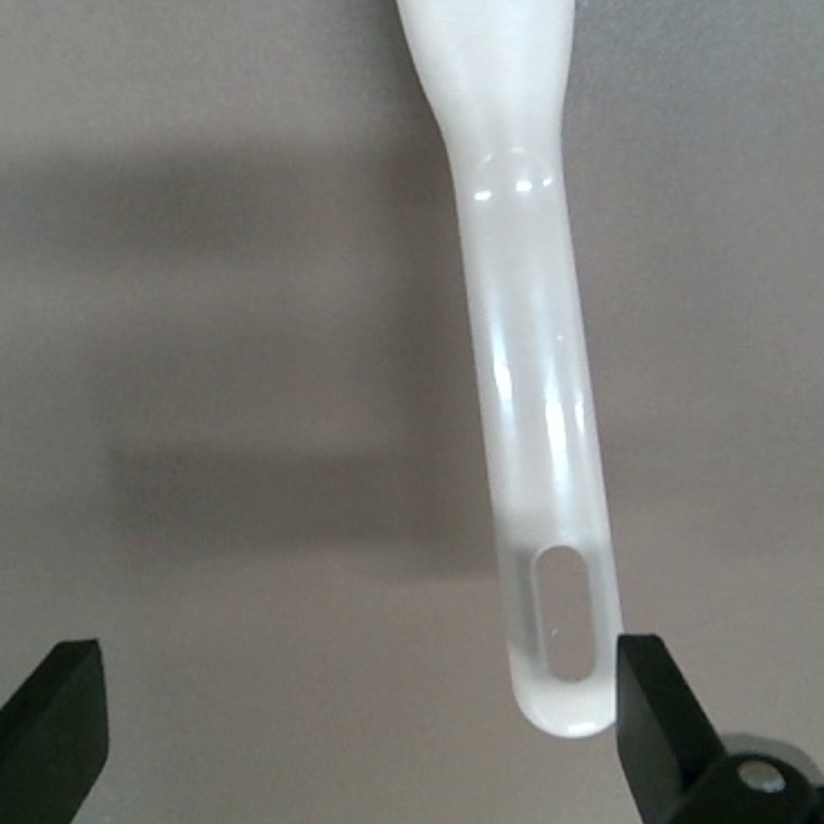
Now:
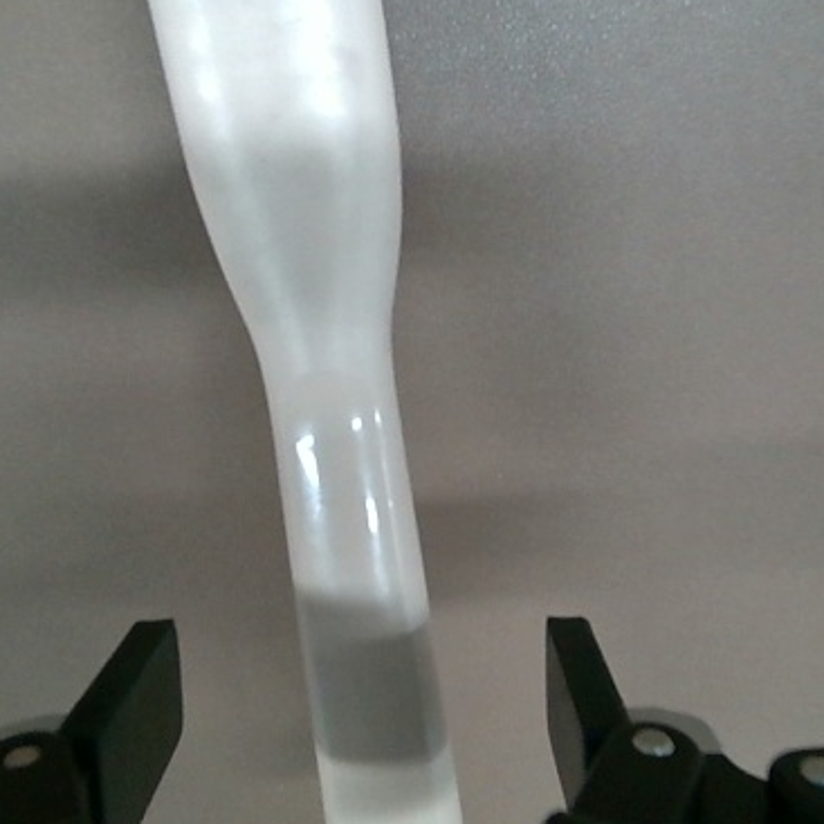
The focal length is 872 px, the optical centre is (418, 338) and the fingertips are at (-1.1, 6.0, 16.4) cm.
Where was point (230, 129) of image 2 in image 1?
out of view
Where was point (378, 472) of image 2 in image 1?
[549, 250]
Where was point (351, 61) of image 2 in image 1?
out of view
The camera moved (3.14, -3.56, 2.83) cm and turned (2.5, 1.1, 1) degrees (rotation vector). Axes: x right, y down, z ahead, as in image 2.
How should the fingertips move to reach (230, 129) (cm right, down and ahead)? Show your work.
In image 1: out of view, so can't triangulate
Depth ≈ 14.6 cm
Right of the camera = (x - centre x) * depth / focal length = (230 - 418) * 14.6 / 872 = -3.1 cm
Down from the camera = (y - centre y) * depth / focal length = (129 - 338) * 14.6 / 872 = -3.5 cm
Offset = (right, down, depth) - fingertips = (-3.1, -3.5, 14.6) - (-1.1, 6.0, 16.4) = (-2.0, -9.5, -1.8) cm
Between the fingers? no
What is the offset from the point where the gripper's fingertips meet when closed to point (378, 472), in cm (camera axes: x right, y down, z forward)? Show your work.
In image 1: (549, 250)
Lens distortion: small
Corrected for the turn = (549, 250) rotated by (-2.5, -1.1, -1) degrees = (530, 286)
Parallax in y = 286 - 472 = -186 px
Pixels from centre = 286 - 338 = -52 px
Depth = (focal length * move down - pixels from centre * move ahead) / parallax = (872 * (-3.56) - (-52) * 2.83) / (-186) = (-3104.32 - (-147.16)) / (-186) = -2957.16 / (-186) = 15.9 cm
Right of the camera = (x - centre x) * depth / focal length = (378 - 418) * 15.9 / 872 = -0.7 cm
Down from the camera = (y - centre y) * depth / focal length = (472 - 338) * 15.9 / 872 = 2.4 cm
Offset = (right, down, depth) - fingertips = (-0.7, 2.4, 15.9) - (-1.1, 6.0, 16.4) = (0.4, -3.6, -0.5) cm
Between the fingers? no
